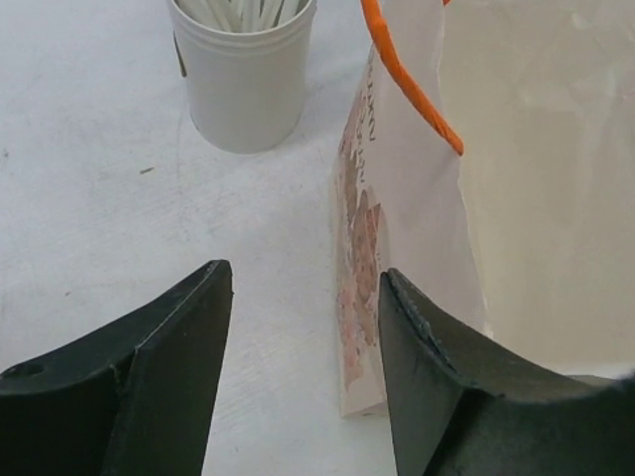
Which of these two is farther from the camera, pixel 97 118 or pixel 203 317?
pixel 97 118

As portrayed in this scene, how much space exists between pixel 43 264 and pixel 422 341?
41.1 cm

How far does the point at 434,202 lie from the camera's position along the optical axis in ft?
0.626

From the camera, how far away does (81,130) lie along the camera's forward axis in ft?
1.546

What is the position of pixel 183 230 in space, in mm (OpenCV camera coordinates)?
(-114, -7, 446)

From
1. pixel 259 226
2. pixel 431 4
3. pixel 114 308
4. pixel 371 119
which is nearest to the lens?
pixel 431 4

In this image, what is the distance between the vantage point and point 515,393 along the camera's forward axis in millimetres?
64

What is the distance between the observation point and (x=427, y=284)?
0.195 m

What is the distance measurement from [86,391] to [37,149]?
46.4 centimetres

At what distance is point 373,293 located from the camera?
0.281 metres

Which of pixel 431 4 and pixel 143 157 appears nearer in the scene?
pixel 431 4

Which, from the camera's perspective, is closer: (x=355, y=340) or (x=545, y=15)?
(x=545, y=15)

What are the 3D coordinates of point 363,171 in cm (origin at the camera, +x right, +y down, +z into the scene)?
(2.6, -3.8, 29.4)

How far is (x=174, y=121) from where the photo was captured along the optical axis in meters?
0.484

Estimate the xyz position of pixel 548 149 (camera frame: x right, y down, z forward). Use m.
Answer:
(0.145, -0.056, 0.323)

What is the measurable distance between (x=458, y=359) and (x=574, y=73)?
27.1 cm

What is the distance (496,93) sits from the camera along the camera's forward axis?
0.338 meters

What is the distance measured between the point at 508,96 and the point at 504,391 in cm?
31.5

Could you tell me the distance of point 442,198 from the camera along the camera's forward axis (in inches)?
7.27

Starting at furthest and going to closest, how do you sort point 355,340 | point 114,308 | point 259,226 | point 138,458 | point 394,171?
point 259,226, point 114,308, point 355,340, point 394,171, point 138,458

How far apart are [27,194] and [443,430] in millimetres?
462

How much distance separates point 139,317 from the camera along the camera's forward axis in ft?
0.334

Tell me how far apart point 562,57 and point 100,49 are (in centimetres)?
42.2
